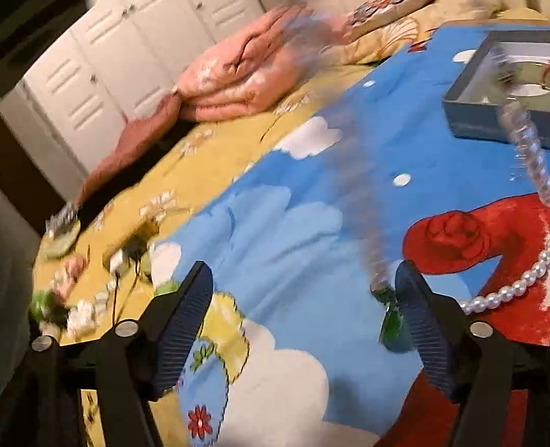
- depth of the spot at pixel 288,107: 90.8 cm
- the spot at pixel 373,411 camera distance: 12.2 cm
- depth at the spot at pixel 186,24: 178.1 cm
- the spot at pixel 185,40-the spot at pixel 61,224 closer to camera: The spot at pixel 61,224
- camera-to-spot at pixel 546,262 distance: 11.3 cm
